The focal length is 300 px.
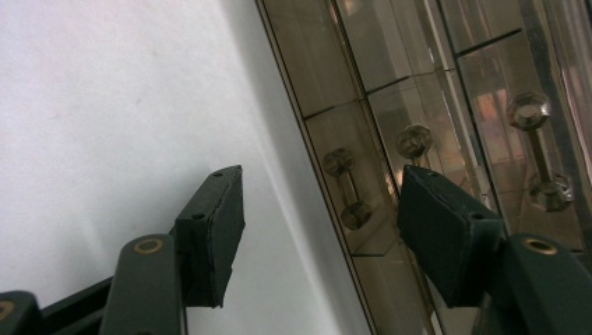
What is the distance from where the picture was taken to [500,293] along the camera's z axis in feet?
0.20

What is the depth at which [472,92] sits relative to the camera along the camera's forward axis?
0.324 ft

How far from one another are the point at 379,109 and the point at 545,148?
0.05 meters

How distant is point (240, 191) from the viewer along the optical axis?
0.09m

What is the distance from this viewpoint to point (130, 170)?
0.09 meters

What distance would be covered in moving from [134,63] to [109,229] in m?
0.05

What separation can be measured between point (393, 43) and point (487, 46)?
3.0cm

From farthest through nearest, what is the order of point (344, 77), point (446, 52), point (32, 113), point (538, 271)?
point (344, 77)
point (446, 52)
point (32, 113)
point (538, 271)

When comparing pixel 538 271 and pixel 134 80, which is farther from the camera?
pixel 134 80

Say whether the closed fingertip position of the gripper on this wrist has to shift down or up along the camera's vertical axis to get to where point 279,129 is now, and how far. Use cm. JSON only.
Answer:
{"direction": "up", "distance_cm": 2.6}

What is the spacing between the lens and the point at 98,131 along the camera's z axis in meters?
0.08

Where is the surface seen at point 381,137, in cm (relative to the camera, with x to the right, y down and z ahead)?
(3.5, -1.2, 12.2)

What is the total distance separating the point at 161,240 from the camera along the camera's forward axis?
6.2cm

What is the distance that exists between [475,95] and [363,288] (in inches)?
3.96

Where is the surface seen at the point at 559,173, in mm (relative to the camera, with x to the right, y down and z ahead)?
(78, 2, 89)

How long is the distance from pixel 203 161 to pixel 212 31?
0.05 m

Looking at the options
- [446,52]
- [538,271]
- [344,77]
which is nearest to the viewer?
[538,271]

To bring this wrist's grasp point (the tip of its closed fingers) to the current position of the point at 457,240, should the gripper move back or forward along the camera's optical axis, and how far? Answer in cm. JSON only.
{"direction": "back", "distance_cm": 4.6}

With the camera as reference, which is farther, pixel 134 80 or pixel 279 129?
pixel 279 129

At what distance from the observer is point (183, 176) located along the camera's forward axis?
99 millimetres

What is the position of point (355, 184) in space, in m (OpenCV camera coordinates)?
(0.027, 0.007, 0.134)

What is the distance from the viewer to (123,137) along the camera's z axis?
88mm

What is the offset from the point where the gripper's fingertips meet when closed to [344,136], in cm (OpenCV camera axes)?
(1.2, -2.2, 2.0)

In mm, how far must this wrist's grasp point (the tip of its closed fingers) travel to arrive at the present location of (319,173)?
33

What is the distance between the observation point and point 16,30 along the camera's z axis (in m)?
0.07

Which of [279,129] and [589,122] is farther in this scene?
[279,129]

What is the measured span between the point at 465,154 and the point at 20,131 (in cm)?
12.9
